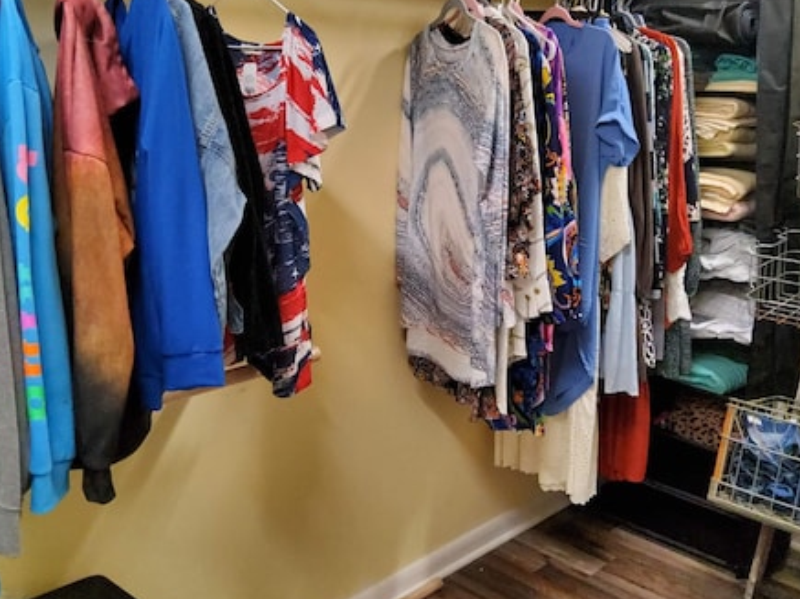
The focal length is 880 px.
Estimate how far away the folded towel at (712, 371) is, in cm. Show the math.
Endpoints: (690, 363), (746, 382)
Actual span ≈ 16.4 cm
Span in the image = √((746 − 690)² + (382 − 363)²) = 59 px
Depth = focal length × actual span / span in the image = 880 × 16.4 / 59 = 244.6 cm
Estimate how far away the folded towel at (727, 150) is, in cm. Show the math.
Endpoints: (697, 148), (756, 149)
Actual span ≈ 15.9 cm
Span in the image = √((756 − 697)² + (149 − 148)²) = 59 px
Depth = focal length × actual span / span in the image = 880 × 15.9 / 59 = 237.2 cm
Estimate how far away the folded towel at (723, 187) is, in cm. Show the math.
Endpoints: (698, 184), (755, 184)
Actual span ≈ 15.4 cm
Span in the image = 755 − 698 = 57 px
Depth = focal length × actual span / span in the image = 880 × 15.4 / 57 = 237.8 cm
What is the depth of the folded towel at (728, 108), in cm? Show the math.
Endpoints: (694, 106), (754, 110)
Actual span ≈ 16.2 cm
Span in the image = √((754 − 694)² + (110 − 106)²) = 60 px
Depth = focal length × actual span / span in the image = 880 × 16.2 / 60 = 237.6 cm
